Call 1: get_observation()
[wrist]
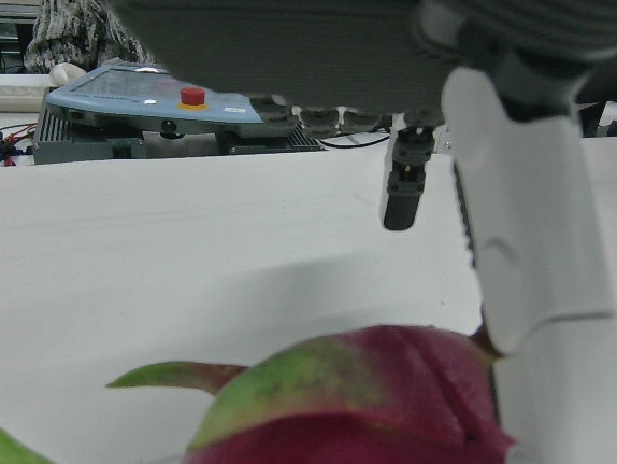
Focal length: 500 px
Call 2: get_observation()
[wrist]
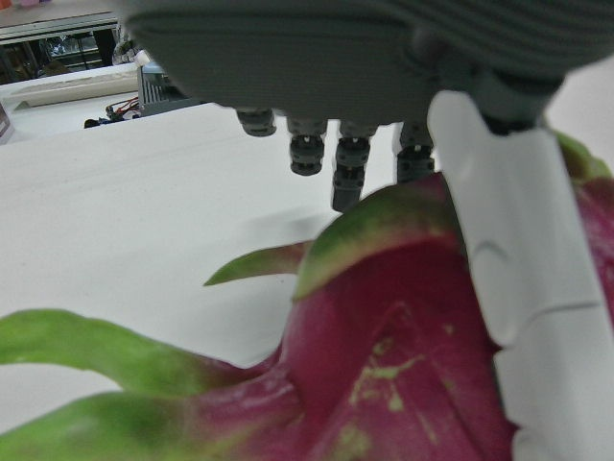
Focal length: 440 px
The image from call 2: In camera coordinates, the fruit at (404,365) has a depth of 9.5 cm.
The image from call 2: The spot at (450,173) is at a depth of 7.9 cm.
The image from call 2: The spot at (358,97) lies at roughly 8.9 cm from the camera.
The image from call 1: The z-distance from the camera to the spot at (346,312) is 31.2 cm.
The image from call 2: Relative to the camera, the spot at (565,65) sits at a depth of 6.5 cm.
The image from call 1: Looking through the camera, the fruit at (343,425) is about 10.0 cm away.
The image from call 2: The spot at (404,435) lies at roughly 8.9 cm from the camera.
